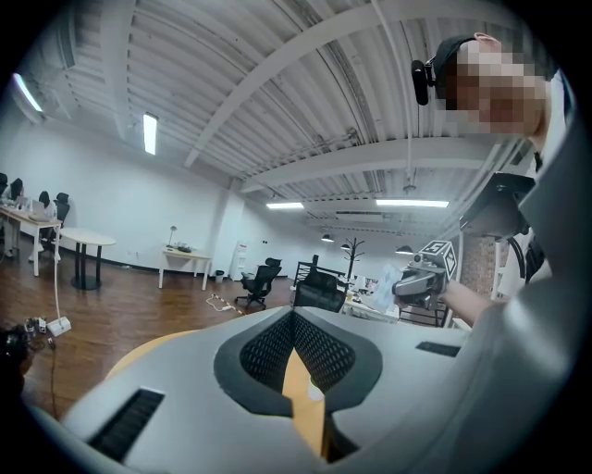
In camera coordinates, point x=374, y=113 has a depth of 1.19m.
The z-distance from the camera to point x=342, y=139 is 1.74m.
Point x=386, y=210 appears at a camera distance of 3.16m.
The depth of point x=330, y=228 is 5.54m.
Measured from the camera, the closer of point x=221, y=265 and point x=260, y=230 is point x=221, y=265.
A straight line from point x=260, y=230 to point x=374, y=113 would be 4.51m long.
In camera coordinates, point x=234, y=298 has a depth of 2.72m.
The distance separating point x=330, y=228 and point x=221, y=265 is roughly 4.19m.
